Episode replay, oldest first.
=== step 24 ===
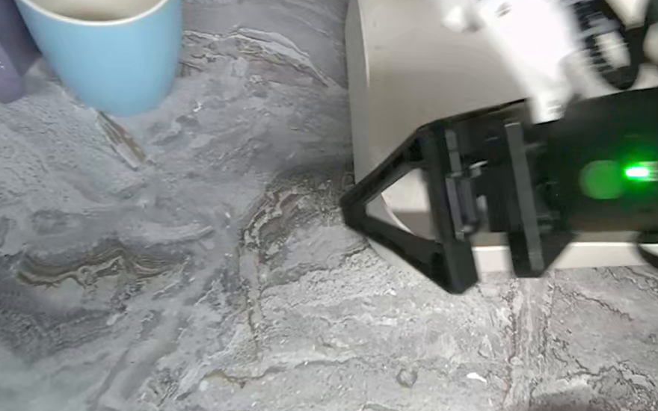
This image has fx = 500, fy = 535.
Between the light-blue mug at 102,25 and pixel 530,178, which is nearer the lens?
Pixel 530,178 is the nearer one.
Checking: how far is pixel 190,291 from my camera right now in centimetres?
It's roughly 34.3 cm from the lens.
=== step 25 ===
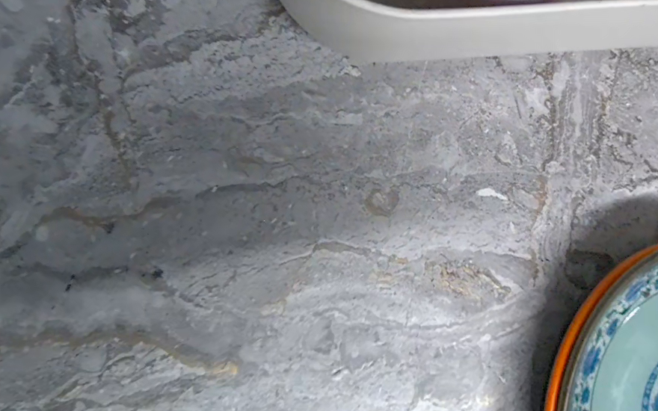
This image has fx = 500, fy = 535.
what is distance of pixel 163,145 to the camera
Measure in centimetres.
Roughly 21.1 cm from the viewpoint.
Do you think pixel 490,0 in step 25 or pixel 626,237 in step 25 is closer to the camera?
Looks like pixel 490,0 in step 25.
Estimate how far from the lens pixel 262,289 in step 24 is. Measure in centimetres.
Close to 34.9 cm.
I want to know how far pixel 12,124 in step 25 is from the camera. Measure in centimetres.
Estimated at 20.8 cm.
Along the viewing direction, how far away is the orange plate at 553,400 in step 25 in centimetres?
The depth is 19.4 cm.
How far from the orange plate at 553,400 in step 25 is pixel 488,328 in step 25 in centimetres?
Just about 3.8 cm.
